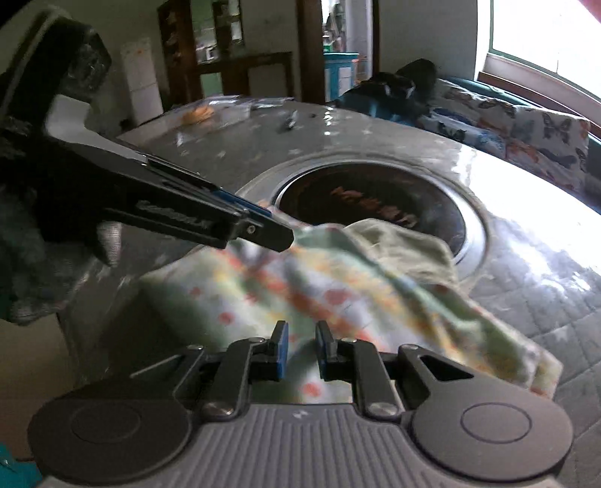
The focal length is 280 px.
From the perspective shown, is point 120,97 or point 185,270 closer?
point 185,270

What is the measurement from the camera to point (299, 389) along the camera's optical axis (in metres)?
0.144

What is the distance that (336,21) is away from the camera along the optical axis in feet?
9.502

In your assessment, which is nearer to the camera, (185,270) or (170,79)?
(185,270)

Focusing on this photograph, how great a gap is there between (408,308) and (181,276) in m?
0.182

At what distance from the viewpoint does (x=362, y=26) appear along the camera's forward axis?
118.31 inches

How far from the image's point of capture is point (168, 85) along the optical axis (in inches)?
137.49

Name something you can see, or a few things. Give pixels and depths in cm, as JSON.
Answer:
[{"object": "garment", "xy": [338, 300], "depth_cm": 18.8}]

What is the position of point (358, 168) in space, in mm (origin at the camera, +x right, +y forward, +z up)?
(85, 395, 137)

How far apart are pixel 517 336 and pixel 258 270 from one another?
21.1cm

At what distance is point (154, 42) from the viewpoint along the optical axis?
2929 millimetres

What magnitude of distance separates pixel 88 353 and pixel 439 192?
1.464ft

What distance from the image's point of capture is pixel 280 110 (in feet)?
2.133

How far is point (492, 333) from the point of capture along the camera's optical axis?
0.163 m

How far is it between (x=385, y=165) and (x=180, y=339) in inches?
14.42

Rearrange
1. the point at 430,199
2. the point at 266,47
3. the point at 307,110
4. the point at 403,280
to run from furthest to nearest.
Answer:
1. the point at 266,47
2. the point at 307,110
3. the point at 430,199
4. the point at 403,280

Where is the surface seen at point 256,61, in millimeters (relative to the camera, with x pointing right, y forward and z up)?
(-457, 2261, 2000)

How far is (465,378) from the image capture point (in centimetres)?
6.6
